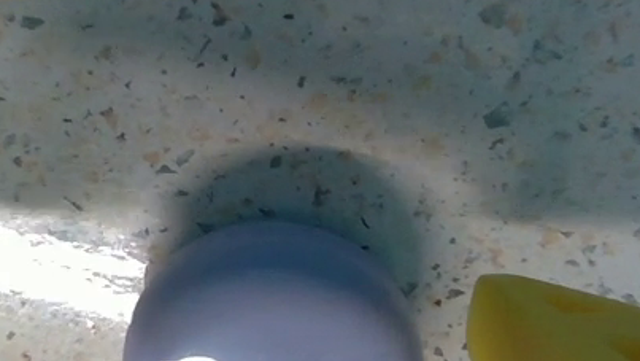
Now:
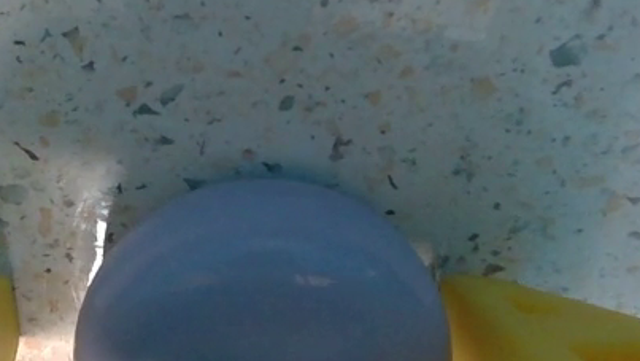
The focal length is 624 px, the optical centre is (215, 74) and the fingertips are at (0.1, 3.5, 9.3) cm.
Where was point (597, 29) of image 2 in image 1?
[520, 98]
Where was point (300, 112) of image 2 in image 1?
[287, 168]
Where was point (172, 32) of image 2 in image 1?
[184, 109]
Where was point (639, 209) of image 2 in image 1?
[571, 241]
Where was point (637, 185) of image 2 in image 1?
[568, 221]
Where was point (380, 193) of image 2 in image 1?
[355, 231]
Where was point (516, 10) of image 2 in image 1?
[453, 85]
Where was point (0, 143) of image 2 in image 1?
[53, 198]
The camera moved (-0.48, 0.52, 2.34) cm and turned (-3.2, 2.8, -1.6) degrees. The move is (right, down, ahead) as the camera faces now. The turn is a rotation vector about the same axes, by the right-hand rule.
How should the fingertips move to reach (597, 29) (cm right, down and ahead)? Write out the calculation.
Match in image 1: (520, 98)
Lens distortion: small
Without the rotation = (520, 98) rotated by (3.2, -2.8, 1.6) degrees = (483, 71)
Parallax in x = 483 - 597 = -114 px
Pixels from centre = 483 - 215 = 268 px
Depth = (focal length × move right - pixels from centre × move ahead) / parallax = (624 × (-0.48) - 268 × 2.34) / (-114) = (-299.52 - 627.12) / (-114) = -926.64 / (-114) = 8.1 cm
Right of the camera = (x - centre x) × depth / focal length = (597 - 215) × 8.1 / 624 = 5.0 cm
Down from the camera = (y - centre y) × depth / focal length = (29 - 74) × 8.1 / 624 = -0.6 cm
Offset = (right, down, depth) - fingertips = (5.0, -0.6, 8.1) - (0.1, 3.5, 9.3) = (4.9, -4.1, -1.2) cm
Between the fingers? no
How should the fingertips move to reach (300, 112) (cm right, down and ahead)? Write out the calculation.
Match in image 1: (287, 168)
Lens distortion: small
Without the rotation = (287, 168) rotated by (3.2, -2.8, 1.6) degrees = (254, 134)
Parallax in x = 254 - 300 = -46 px
Pixels from centre = 254 - 215 = 39 px
Depth = (focal length × move right - pixels from centre × move ahead) / parallax = (624 × (-0.48) - 39 × 2.34) / (-46) = (-299.52 - 91.26) / (-46) = -390.78 / (-46) = 8.5 cm
Right of the camera = (x - centre x) × depth / focal length = (300 - 215) × 8.5 / 624 = 1.2 cm
Down from the camera = (y - centre y) × depth / focal length = (112 - 74) × 8.5 / 624 = 0.5 cm
Offset = (right, down, depth) - fingertips = (1.2, 0.5, 8.5) - (0.1, 3.5, 9.3) = (1.1, -3.0, -0.8) cm
Between the fingers? no
